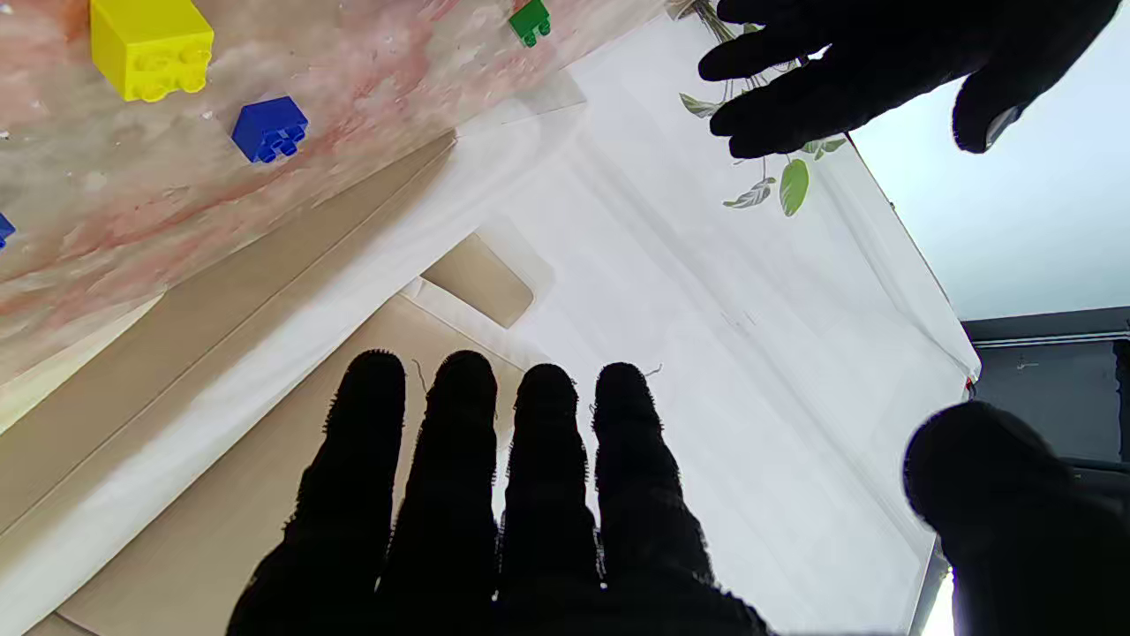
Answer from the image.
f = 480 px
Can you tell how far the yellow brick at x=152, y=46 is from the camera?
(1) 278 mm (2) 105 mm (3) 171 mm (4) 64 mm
(3)

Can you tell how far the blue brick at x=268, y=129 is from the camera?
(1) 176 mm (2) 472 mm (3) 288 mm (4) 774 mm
(3)

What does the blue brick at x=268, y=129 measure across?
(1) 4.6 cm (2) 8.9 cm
(1)

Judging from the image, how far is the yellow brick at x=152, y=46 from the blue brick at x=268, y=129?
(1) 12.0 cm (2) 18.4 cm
(1)

